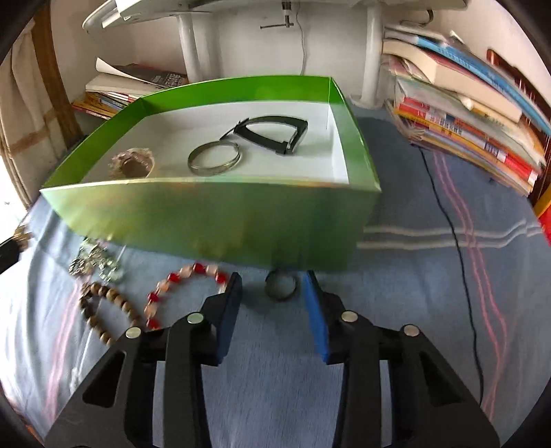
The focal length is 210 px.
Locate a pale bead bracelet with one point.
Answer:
(133, 163)

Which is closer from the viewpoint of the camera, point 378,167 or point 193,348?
point 193,348

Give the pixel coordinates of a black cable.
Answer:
(458, 248)

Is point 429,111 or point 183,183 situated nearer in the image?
point 183,183

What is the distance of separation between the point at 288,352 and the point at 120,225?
0.137 m

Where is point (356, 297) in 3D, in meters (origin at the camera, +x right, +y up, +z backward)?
(0.053, -0.046, -0.119)

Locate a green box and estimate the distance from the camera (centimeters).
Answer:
(220, 220), 10.3 centimeters

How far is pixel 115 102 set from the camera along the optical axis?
0.961ft

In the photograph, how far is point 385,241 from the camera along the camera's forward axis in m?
0.142

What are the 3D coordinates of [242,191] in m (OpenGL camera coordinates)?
(-0.012, 0.013, -0.085)

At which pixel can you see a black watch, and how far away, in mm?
(272,133), 226 mm

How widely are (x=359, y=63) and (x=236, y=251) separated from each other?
438 mm

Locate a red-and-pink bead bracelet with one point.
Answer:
(179, 291)

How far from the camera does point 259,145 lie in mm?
224

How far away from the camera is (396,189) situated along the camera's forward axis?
174 millimetres

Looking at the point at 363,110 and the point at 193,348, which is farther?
the point at 363,110

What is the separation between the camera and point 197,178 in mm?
84

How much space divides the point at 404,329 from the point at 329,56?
46.4cm

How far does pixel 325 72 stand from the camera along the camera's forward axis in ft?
1.153

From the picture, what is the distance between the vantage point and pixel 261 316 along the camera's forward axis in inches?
4.60

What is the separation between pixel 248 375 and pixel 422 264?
0.139 meters

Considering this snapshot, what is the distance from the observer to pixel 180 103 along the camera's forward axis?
9.45 inches

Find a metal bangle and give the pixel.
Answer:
(213, 159)
